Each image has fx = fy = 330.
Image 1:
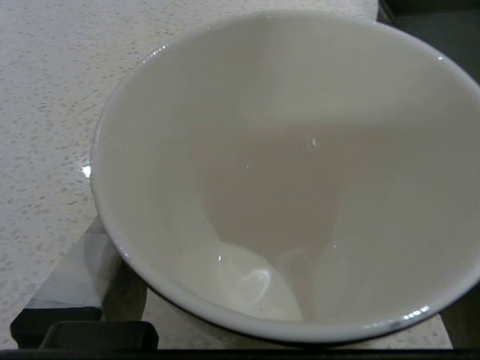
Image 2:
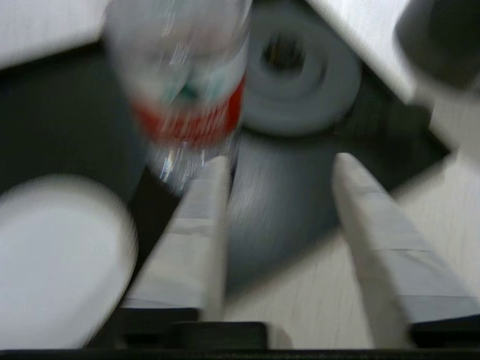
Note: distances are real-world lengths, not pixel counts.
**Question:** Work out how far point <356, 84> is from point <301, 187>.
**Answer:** 0.110 meters

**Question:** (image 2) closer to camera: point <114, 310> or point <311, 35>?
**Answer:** point <114, 310>

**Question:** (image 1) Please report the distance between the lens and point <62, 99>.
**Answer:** 0.214 meters

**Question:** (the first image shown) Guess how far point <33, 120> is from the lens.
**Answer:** 0.205 meters

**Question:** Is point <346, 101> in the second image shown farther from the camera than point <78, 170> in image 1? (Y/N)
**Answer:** Y

